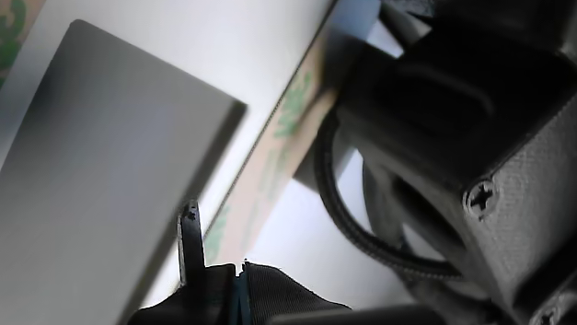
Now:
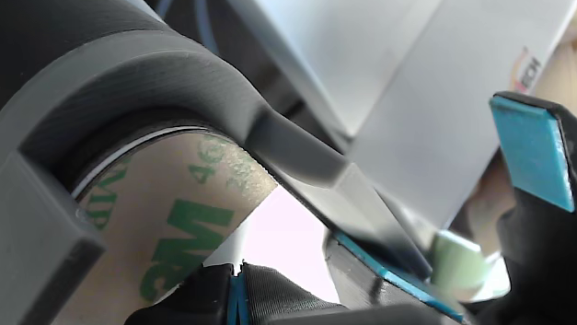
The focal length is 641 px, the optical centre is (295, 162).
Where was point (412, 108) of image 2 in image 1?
out of view
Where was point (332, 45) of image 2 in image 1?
out of view
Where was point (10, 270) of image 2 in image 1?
out of view
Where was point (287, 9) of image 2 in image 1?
out of view
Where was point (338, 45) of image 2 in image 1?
out of view
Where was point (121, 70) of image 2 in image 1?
out of view
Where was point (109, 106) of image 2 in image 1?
out of view
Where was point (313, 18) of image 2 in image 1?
out of view
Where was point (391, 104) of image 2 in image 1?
out of view
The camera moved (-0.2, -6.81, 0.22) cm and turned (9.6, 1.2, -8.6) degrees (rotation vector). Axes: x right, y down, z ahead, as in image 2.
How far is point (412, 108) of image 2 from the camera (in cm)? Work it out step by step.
In image 1: out of view, so can't triangulate
Depth by eye: about 34.0 cm
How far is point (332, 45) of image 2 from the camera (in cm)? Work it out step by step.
In image 1: out of view, so can't triangulate
Depth by eye: about 29.8 cm
